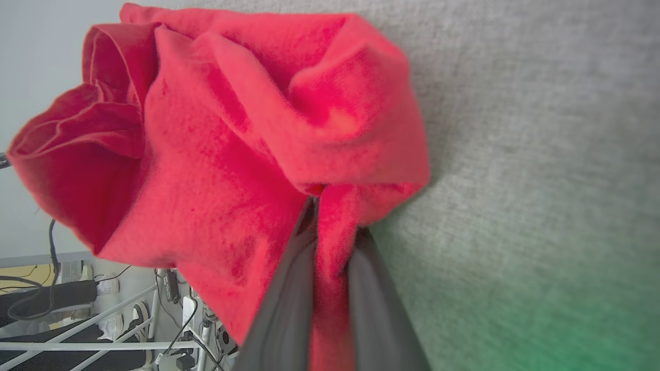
Q1. Which is farther out, the point at (603, 132) or the point at (108, 221)?
A1. The point at (108, 221)

Q2. Using depth, how far is the point at (608, 73) from the point at (101, 202)? A rough figure will do.
A2. Around 20 cm

Q3. depth from camera for the point at (603, 222)
A rough figure will do.
A3. Around 5 cm

